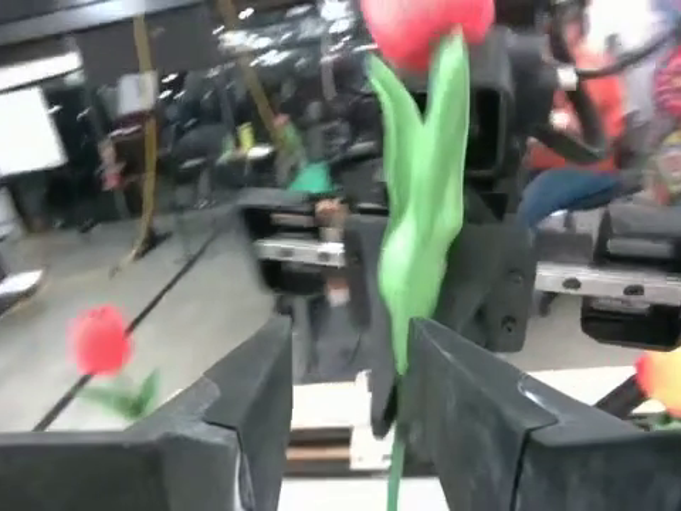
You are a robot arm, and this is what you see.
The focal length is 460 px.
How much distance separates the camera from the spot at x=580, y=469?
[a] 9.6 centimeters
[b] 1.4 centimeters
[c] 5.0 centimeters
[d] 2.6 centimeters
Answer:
[c] 5.0 centimeters
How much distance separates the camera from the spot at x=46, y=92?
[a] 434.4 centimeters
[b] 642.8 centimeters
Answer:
[a] 434.4 centimeters
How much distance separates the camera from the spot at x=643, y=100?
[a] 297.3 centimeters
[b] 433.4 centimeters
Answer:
[a] 297.3 centimeters
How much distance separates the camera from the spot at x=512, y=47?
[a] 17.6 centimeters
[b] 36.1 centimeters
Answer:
[a] 17.6 centimeters
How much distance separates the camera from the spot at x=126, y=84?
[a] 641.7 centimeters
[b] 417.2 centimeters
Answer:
[b] 417.2 centimeters
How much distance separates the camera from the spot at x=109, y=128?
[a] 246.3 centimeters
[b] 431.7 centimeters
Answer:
[b] 431.7 centimeters
